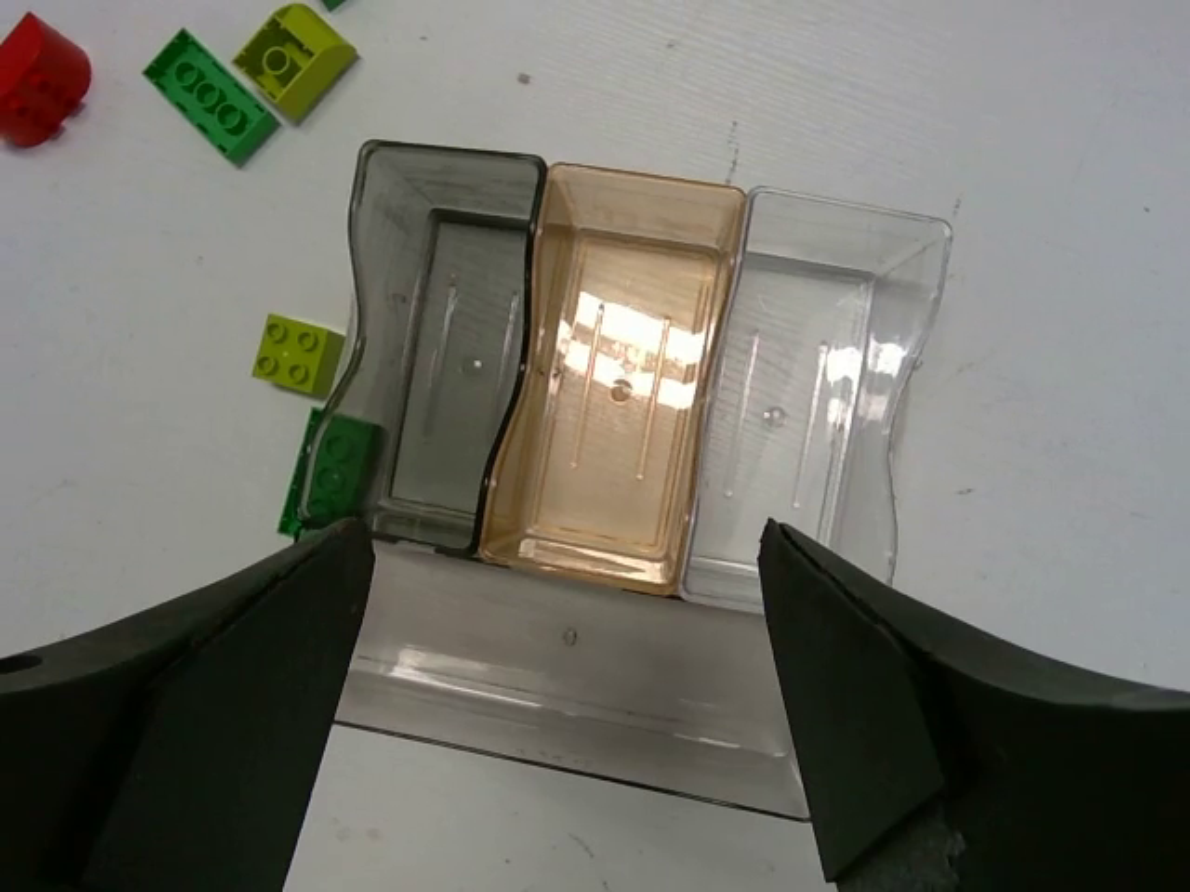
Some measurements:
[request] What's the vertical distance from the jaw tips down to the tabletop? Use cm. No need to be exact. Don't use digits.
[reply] Twenty centimetres
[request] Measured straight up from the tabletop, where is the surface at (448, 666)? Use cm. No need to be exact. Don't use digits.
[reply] Zero centimetres
